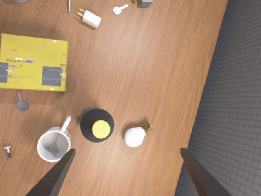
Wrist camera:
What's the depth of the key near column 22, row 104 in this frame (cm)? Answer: 49.1 centimetres.
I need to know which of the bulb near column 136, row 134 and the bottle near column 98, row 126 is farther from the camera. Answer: The bulb.
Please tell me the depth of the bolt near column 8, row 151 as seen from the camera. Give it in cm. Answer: 47.5 centimetres.
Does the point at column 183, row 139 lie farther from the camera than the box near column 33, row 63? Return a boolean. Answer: True
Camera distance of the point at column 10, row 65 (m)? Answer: 0.439 metres.
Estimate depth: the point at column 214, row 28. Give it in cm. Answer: 64.8 centimetres.
